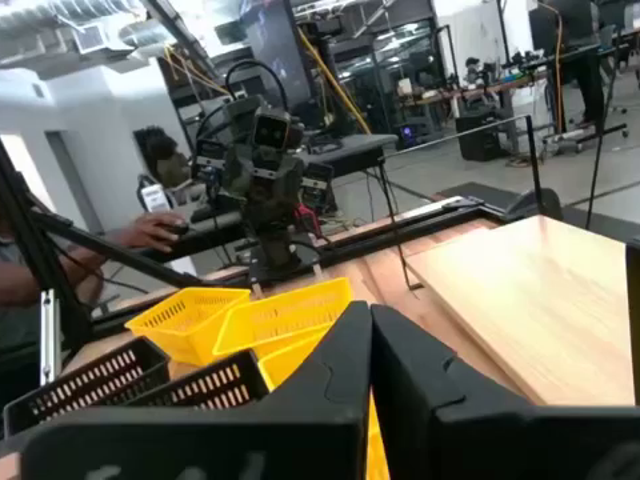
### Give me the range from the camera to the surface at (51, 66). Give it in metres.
3.81

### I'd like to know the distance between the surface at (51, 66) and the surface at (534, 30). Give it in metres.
4.21

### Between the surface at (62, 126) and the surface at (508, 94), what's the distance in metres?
4.04

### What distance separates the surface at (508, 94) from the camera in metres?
3.80

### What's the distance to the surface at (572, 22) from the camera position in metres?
3.52

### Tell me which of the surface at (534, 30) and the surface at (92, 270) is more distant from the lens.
surface at (534, 30)

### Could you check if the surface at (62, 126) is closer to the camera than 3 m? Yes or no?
No

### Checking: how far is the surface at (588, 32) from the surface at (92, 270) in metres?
4.15

